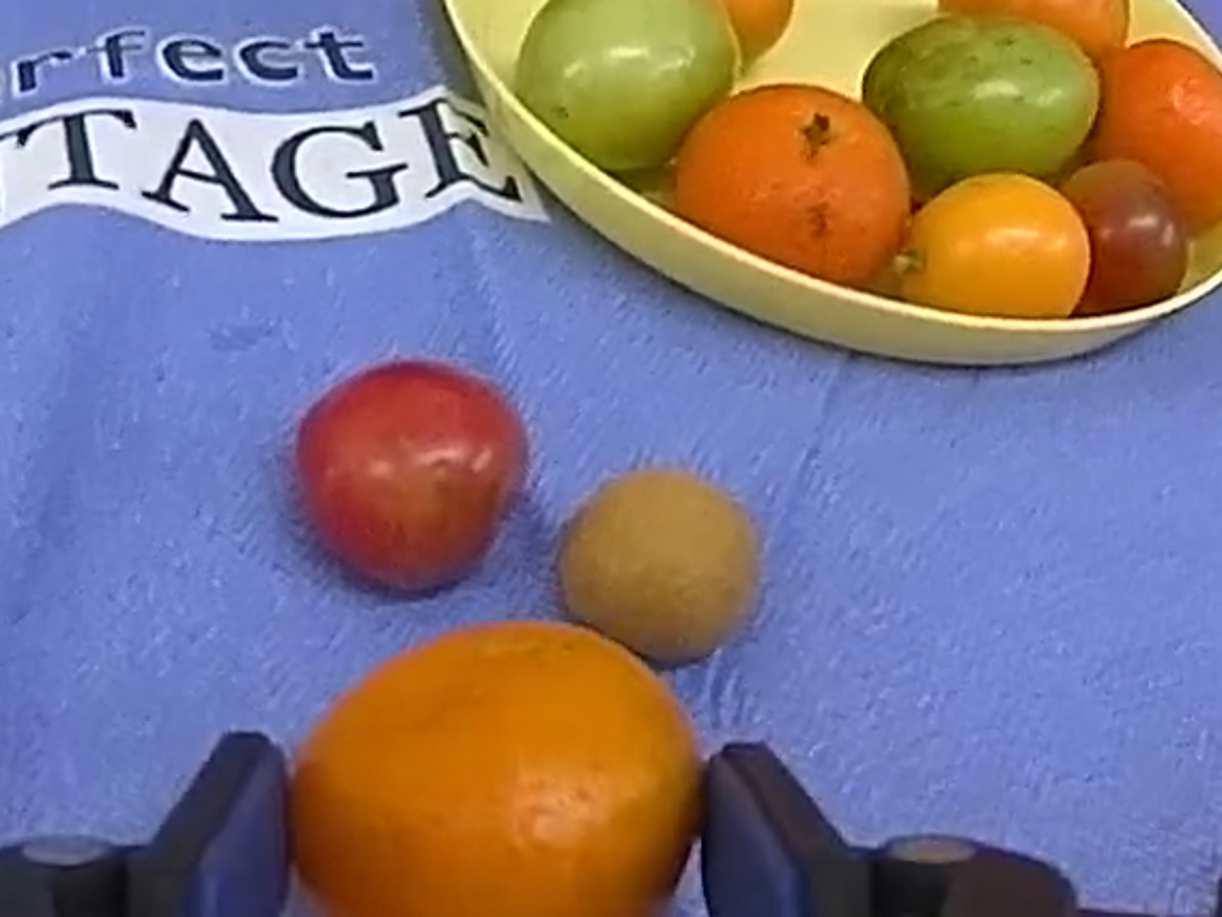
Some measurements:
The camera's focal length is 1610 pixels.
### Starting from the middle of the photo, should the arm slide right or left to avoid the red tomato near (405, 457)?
right

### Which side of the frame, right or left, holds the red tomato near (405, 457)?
left

